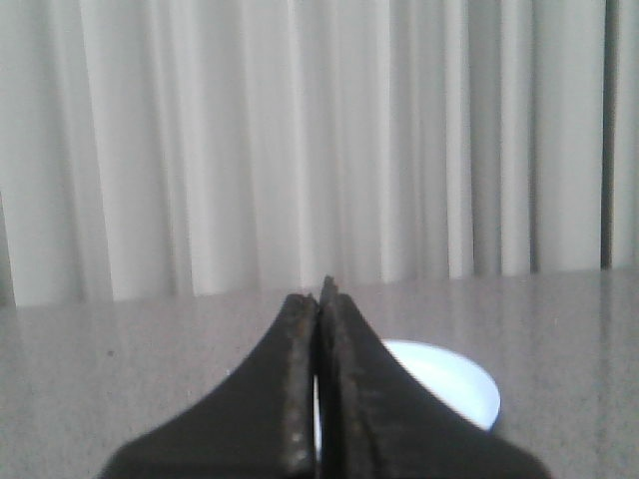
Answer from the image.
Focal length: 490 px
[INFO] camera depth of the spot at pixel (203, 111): 736 millimetres
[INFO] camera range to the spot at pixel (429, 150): 768 millimetres
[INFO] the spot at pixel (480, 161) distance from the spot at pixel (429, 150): 86 millimetres
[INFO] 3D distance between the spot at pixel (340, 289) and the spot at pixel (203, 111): 344 millimetres
